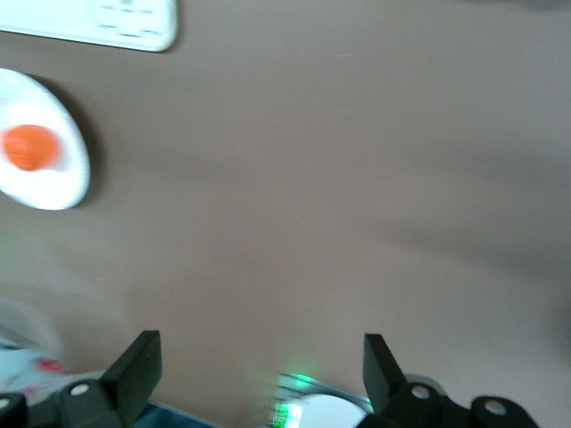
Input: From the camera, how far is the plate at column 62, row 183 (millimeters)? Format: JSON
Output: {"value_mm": 567}
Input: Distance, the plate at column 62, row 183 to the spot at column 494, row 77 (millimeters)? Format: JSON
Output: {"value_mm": 635}
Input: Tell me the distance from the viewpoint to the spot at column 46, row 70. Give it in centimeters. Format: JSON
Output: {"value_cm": 51.6}
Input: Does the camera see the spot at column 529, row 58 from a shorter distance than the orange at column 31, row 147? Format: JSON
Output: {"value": true}
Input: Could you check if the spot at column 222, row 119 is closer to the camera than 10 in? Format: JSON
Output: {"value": false}
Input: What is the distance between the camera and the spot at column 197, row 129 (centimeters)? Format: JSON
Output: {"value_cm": 49.1}
